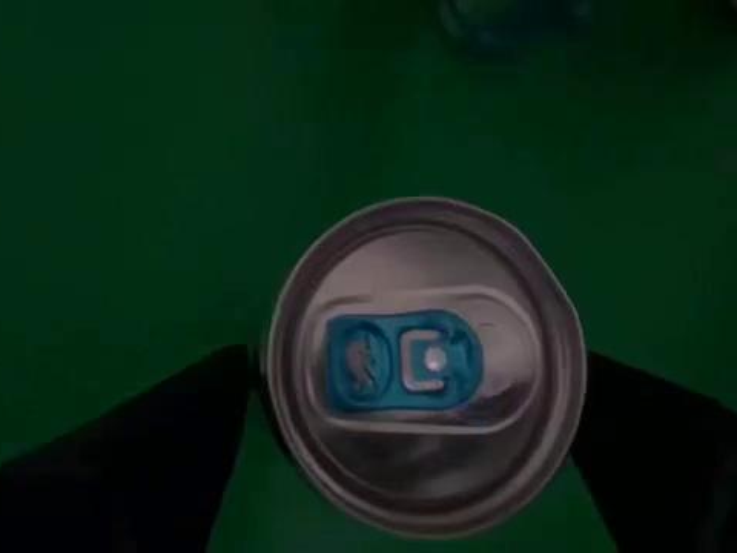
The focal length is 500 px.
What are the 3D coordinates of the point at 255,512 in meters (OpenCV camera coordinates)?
(-0.044, 0.092, 0.192)

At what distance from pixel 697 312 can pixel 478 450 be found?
0.765ft

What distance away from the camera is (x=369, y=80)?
0.23m

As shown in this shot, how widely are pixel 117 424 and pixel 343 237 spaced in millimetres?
43

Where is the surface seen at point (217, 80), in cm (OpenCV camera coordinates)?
(-6.5, -8.5, 21.2)

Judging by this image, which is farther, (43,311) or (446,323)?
(43,311)

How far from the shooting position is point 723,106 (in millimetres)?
283

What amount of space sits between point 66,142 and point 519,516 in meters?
0.25

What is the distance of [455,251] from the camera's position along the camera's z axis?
0.275 ft

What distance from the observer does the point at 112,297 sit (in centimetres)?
18.9

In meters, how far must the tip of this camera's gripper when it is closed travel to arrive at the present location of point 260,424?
0.11

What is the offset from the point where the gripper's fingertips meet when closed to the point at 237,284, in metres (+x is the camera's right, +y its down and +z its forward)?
(-0.060, -0.017, 0.092)

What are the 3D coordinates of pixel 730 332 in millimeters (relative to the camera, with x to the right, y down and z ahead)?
(186, 29, 261)

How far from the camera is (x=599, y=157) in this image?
257mm

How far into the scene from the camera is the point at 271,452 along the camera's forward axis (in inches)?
7.71

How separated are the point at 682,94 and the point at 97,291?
1.013 ft

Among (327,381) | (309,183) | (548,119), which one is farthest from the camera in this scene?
(548,119)

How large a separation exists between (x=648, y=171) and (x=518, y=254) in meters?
0.22

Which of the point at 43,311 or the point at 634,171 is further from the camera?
the point at 634,171

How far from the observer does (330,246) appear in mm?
80

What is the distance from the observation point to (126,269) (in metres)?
0.19

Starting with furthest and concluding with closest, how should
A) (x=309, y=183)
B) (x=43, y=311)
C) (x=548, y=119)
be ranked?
(x=548, y=119) → (x=309, y=183) → (x=43, y=311)

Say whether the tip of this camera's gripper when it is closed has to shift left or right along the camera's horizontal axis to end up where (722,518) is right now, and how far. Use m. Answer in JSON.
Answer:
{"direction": "right", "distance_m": 0.039}

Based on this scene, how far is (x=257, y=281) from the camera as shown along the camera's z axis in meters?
0.20

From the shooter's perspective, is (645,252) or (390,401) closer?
(390,401)

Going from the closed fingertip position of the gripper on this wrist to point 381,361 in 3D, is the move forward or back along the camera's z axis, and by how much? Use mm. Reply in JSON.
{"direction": "back", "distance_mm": 31}
